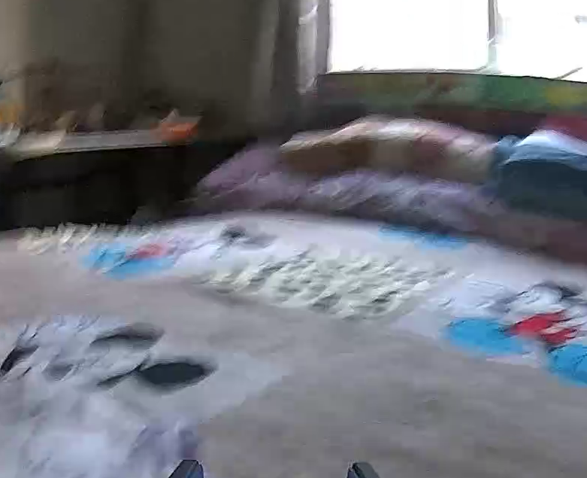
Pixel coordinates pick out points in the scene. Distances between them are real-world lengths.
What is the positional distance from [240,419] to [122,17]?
227.8 cm

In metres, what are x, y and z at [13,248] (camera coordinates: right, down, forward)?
(-0.417, 0.000, 0.767)

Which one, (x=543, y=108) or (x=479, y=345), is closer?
(x=479, y=345)

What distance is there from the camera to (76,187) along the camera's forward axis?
2078mm

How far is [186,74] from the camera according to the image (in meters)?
1.977

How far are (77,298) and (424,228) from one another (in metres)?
0.551

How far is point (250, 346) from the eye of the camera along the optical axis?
39.4 cm

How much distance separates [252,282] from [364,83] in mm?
1192

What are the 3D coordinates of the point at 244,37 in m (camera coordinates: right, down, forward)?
(-0.156, -0.677, 1.784)

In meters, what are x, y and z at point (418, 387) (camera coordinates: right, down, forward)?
(0.078, 0.090, 0.333)

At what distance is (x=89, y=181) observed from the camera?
2.121 meters

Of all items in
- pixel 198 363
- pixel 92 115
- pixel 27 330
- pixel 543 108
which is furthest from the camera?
pixel 92 115

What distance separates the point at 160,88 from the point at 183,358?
187.0 cm

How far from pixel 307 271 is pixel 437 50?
123.3cm

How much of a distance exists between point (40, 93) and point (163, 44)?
49.5 cm

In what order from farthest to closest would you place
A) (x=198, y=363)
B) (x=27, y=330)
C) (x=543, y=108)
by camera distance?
1. (x=543, y=108)
2. (x=27, y=330)
3. (x=198, y=363)

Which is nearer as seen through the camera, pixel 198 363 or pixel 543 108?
pixel 198 363

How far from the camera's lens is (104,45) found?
7.064ft

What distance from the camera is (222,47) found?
1.867 meters

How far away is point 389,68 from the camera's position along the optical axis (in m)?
1.654

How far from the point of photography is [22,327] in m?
0.439

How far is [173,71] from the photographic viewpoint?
201.5 centimetres

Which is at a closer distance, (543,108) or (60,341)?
(60,341)
